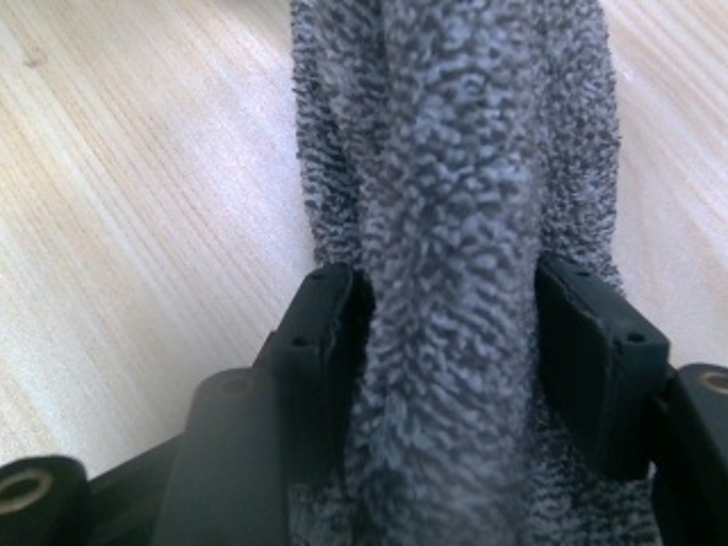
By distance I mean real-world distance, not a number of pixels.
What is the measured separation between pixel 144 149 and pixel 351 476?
3.81 inches

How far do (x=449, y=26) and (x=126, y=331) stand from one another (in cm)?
9.4

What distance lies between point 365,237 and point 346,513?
46 millimetres

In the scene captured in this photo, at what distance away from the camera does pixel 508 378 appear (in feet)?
0.24

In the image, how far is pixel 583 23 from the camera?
99 mm

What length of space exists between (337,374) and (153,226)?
71 mm

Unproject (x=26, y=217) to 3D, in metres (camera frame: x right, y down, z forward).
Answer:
(-0.080, -0.013, 0.124)

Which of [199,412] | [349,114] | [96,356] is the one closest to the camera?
[199,412]

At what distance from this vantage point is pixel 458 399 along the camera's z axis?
73mm

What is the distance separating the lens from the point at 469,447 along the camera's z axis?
0.236 ft

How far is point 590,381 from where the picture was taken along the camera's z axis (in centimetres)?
7.3

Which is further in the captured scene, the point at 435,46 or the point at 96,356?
the point at 96,356

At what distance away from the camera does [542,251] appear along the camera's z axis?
9.9 cm

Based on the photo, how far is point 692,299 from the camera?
11.9 cm

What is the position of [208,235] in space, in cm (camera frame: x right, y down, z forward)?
(-3.7, -0.9, 12.3)

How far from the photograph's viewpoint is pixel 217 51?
0.449 ft

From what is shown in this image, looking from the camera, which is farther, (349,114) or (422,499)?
(349,114)
